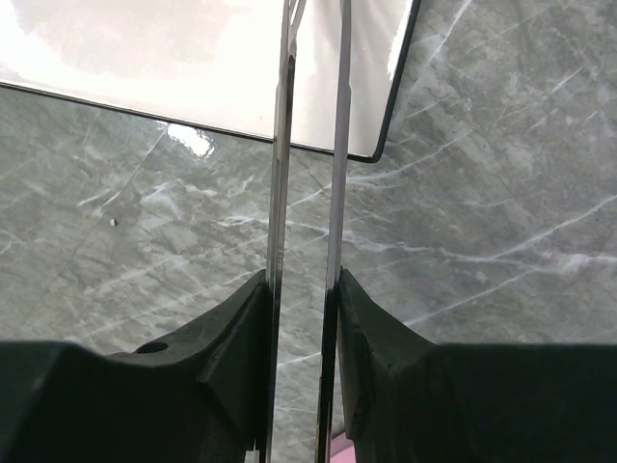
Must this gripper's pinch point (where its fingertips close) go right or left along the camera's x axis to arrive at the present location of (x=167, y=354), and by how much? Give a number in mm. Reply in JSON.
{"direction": "left", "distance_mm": 21}

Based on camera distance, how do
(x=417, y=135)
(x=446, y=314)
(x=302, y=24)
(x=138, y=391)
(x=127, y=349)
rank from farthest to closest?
1. (x=127, y=349)
2. (x=446, y=314)
3. (x=417, y=135)
4. (x=302, y=24)
5. (x=138, y=391)

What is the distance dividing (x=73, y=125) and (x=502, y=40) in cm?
23.4

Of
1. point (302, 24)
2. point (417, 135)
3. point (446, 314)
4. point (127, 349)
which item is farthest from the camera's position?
point (127, 349)

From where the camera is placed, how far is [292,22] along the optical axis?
0.179 metres

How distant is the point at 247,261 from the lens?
9.43 inches

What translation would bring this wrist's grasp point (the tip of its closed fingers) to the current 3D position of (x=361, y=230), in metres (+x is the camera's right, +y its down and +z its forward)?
(0.032, -0.018, 0.079)

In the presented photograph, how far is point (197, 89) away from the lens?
0.615 ft

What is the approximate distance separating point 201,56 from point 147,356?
6.36 inches

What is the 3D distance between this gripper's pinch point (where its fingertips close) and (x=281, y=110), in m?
0.086

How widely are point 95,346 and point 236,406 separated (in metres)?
0.238

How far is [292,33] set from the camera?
0.581ft

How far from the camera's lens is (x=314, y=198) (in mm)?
222

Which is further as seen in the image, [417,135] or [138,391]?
[417,135]

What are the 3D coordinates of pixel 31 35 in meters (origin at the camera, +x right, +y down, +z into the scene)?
(-0.136, -0.093, 0.179)

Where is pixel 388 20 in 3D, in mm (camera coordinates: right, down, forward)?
(33, -94, 170)

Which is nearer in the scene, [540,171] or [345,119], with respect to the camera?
[345,119]

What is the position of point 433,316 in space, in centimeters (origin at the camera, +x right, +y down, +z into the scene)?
(7.7, 5.7, 24.9)

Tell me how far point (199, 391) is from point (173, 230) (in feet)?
0.621

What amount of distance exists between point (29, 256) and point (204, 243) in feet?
0.390

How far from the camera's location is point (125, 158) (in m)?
0.218

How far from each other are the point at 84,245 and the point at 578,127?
0.299 metres

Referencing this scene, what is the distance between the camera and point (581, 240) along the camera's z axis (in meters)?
0.225

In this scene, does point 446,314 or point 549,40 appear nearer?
point 549,40

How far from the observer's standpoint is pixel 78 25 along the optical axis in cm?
17.9

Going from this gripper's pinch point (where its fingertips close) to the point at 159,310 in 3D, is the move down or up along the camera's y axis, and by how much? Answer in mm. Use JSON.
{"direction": "down", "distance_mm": 36}

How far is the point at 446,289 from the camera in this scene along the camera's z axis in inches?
9.48
